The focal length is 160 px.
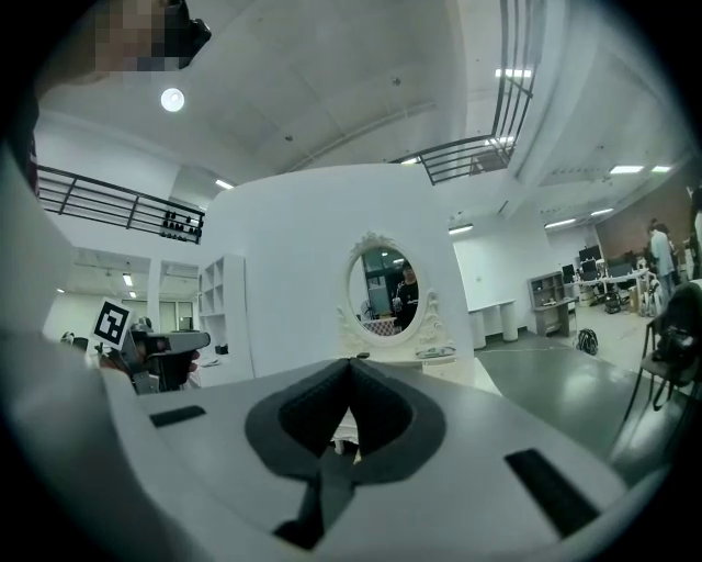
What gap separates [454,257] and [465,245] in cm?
305.0

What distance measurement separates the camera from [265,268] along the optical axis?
5.048 ft

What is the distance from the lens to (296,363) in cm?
124.1

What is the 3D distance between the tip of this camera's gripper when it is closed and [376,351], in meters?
0.948

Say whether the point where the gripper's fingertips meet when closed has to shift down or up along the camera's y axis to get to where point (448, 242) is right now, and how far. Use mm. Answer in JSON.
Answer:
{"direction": "up", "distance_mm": 268}

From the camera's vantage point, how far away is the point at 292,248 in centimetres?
137.5

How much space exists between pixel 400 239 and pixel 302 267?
30.80 inches

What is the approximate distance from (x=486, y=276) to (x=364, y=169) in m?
3.334

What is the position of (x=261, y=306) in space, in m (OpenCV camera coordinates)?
(-0.896, 0.278, 1.518)

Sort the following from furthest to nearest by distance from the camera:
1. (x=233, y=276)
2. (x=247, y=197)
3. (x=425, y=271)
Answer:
(x=247, y=197)
(x=233, y=276)
(x=425, y=271)

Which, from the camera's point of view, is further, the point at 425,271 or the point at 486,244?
the point at 486,244

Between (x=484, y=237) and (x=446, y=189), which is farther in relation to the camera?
(x=484, y=237)

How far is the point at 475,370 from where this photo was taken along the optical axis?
0.639 metres

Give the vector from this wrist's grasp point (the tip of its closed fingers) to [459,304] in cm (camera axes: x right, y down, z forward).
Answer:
(60.3, 9.0, 71.3)

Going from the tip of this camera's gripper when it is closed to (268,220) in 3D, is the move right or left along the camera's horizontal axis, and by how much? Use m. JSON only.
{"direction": "left", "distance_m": 0.892}

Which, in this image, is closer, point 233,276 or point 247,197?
point 233,276

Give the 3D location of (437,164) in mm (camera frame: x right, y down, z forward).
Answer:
(1497, -2013, 2368)

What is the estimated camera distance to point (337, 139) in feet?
12.833

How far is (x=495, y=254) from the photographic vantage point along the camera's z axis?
9.329 ft

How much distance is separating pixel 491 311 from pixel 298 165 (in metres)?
6.561

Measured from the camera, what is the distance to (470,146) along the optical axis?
7.071ft

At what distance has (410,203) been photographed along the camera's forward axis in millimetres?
973

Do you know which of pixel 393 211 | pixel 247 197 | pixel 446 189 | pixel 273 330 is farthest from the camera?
pixel 446 189

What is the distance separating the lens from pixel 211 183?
3.635 meters

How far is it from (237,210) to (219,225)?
0.563m

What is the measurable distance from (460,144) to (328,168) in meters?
2.777

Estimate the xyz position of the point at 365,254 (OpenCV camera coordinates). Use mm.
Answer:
(95, -166, 1092)
